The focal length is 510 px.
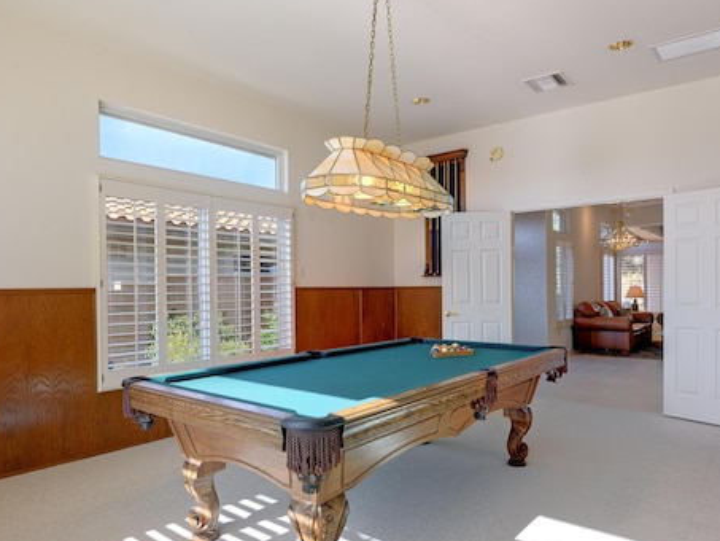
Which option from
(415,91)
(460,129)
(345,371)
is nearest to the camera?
(345,371)

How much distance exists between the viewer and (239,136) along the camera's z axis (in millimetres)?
4958

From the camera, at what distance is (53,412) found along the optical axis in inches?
146

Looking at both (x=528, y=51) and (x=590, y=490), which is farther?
(x=528, y=51)

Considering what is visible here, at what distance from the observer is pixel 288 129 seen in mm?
5446

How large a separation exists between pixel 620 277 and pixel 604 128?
339 inches

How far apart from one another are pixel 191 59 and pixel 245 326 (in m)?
2.34

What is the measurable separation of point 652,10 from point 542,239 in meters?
5.58

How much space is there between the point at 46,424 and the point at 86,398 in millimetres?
293

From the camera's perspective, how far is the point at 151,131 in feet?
14.6

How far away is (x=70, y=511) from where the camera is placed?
2.86m

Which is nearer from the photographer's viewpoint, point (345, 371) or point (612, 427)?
point (345, 371)

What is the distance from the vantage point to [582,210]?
1010 centimetres

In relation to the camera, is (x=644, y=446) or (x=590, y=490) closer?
(x=590, y=490)

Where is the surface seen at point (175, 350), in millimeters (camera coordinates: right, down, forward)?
(-1542, 681, 4334)

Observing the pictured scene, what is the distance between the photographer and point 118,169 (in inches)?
162

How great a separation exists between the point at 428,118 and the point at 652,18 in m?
2.52

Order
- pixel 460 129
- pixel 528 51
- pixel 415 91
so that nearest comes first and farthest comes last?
1. pixel 528 51
2. pixel 415 91
3. pixel 460 129

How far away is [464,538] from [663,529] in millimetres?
1014

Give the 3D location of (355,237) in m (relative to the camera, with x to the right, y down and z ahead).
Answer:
(-0.05, -0.39, 6.20)

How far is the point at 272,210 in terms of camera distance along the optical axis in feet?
17.1

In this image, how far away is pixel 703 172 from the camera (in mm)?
4499

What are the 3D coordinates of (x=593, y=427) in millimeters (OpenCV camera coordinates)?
(2043, 1366, 4256)
